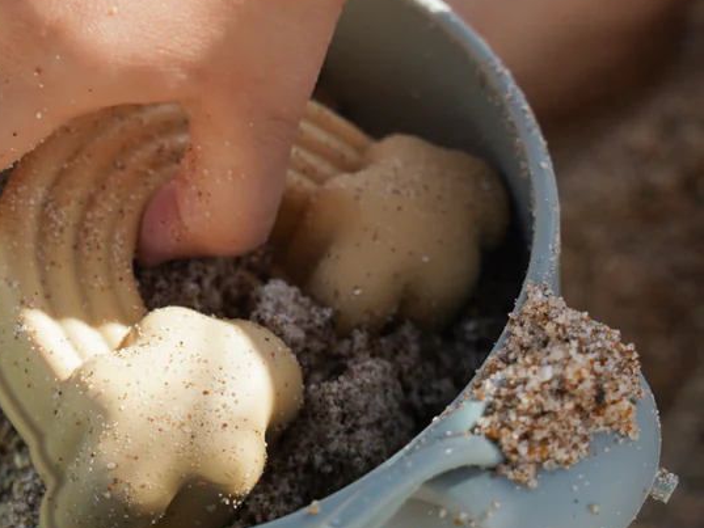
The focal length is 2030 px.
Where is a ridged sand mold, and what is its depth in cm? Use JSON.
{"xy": [188, 368], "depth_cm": 30.5}
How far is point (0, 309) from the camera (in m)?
0.322
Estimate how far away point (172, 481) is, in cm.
30.0
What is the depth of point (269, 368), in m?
0.312
